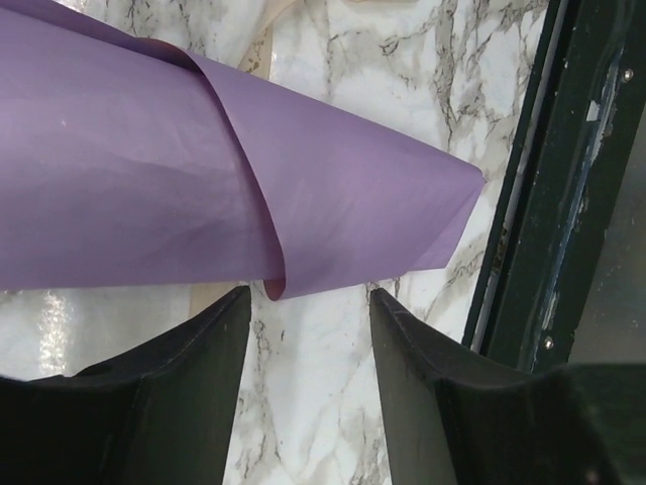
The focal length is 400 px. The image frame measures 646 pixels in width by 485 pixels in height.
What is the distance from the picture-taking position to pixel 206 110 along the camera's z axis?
5.09 inches

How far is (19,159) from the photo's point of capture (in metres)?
0.101

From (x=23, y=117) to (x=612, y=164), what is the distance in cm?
42.0

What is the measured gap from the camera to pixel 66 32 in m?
0.113

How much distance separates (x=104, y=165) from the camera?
0.372 ft

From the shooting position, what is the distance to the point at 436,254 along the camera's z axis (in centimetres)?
23.6

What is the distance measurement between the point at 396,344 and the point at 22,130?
0.110 meters

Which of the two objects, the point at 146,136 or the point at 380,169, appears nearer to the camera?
the point at 146,136

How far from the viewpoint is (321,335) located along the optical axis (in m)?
0.243

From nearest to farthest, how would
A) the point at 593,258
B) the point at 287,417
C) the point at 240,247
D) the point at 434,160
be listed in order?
the point at 240,247, the point at 434,160, the point at 287,417, the point at 593,258

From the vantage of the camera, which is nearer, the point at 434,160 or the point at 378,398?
the point at 434,160

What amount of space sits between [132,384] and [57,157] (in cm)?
7.6

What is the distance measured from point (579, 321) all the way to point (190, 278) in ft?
1.276

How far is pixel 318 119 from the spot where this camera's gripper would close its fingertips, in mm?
68

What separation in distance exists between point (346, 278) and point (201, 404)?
103mm

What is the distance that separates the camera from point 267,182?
136mm

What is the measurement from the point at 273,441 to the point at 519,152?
10.46 inches

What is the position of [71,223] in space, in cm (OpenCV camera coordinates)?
(-7.5, -0.7, 11.5)

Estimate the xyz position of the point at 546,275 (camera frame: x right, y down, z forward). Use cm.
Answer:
(19.4, 2.5, 34.4)

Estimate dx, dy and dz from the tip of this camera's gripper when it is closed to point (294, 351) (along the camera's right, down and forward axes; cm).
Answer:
(-1.2, 4.3, 8.7)

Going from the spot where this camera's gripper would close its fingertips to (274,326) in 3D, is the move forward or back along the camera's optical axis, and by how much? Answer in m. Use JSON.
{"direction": "forward", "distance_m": 0.076}

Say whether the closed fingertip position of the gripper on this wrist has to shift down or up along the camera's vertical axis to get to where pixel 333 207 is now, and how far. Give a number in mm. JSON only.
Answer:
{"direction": "up", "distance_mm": 34}

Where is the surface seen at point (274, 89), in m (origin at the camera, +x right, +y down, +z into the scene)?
(-0.019, -0.058, 0.146)

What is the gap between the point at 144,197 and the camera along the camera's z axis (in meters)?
0.123

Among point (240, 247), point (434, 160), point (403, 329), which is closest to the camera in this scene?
point (403, 329)

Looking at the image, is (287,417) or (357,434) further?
(357,434)

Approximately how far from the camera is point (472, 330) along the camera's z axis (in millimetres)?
318
